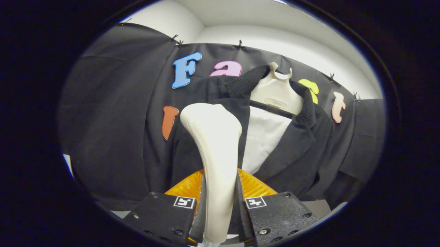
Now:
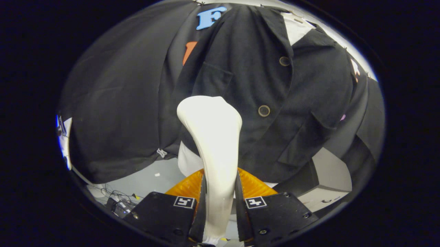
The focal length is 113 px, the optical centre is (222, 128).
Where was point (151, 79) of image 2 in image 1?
[135, 144]
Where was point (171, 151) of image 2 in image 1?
hidden
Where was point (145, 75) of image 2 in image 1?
[129, 139]
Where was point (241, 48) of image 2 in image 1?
hidden
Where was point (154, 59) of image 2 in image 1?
[135, 124]
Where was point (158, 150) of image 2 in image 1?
hidden
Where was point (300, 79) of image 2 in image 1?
hidden
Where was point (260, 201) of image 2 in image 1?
on the gripper
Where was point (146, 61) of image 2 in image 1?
[127, 125]
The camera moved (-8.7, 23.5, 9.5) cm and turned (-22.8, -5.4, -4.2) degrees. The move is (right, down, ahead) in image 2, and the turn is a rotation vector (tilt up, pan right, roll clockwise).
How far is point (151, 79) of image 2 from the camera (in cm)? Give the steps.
Match in image 1: (135, 144)
Lens distortion: too large to triangulate
Depth: about 67.3 cm
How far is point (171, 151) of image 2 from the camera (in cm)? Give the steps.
Match in image 1: hidden, so can't triangulate
Depth: about 132.3 cm
